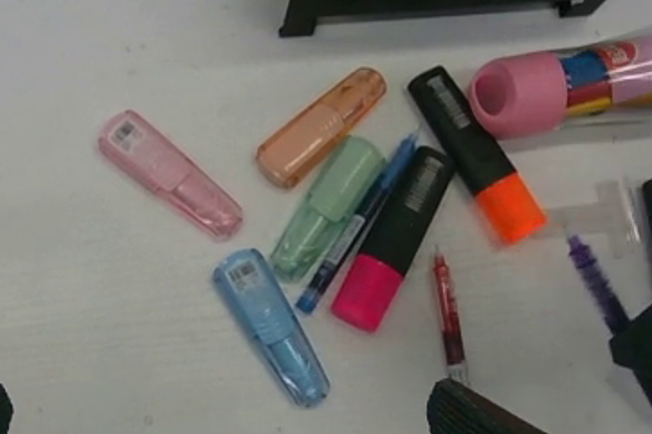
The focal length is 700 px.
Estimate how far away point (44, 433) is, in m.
0.34
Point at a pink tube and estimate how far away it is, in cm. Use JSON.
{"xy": [600, 74], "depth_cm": 35.9}
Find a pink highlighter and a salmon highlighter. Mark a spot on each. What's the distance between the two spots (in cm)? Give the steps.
Pink highlighter: pixel (172, 175), depth ~ 35.7 cm
Salmon highlighter: pixel (323, 126), depth ~ 36.9 cm
Offset across the image ~ 8.3 cm
Depth offset = 36.9 - 35.7 = 1.2 cm
Total distance = sqrt(offset across the image**2 + depth offset**2) = sqrt(8.3**2 + 1.2**2) = 8.4 cm
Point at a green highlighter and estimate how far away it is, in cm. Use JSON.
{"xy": [325, 207], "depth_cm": 36.1}
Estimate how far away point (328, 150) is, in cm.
37.3
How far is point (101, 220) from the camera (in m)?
0.36
